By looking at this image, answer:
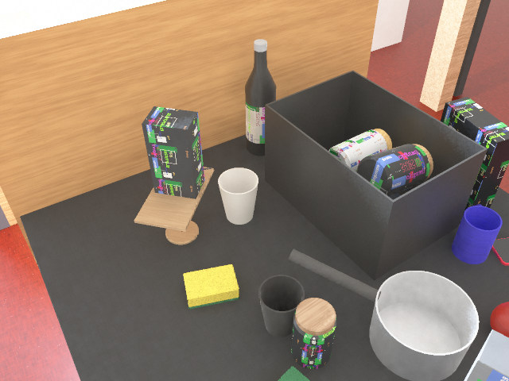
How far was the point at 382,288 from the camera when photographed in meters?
0.905

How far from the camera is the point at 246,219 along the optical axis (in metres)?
1.140

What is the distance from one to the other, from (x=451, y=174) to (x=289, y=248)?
0.362m

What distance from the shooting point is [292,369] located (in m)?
0.855

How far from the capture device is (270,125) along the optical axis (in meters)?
1.129

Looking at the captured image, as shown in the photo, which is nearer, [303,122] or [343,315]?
[343,315]

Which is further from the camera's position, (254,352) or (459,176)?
(459,176)

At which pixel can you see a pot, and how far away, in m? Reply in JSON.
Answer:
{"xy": [413, 320], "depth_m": 0.954}

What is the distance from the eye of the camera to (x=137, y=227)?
3.757 ft

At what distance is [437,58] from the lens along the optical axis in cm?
295.1

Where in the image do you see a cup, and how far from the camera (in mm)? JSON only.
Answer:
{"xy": [242, 202], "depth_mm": 1088}

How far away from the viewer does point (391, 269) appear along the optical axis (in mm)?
1049

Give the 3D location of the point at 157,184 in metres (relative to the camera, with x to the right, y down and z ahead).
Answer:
(-0.198, -0.012, 1.031)

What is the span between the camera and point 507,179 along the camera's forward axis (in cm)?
264.5

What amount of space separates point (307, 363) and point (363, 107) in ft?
2.109

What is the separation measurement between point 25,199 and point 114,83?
33.7 centimetres

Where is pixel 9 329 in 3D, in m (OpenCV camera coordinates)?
(-0.971, 0.553, 2.012)

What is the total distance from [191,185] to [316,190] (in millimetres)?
266

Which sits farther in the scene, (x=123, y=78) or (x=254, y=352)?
(x=123, y=78)
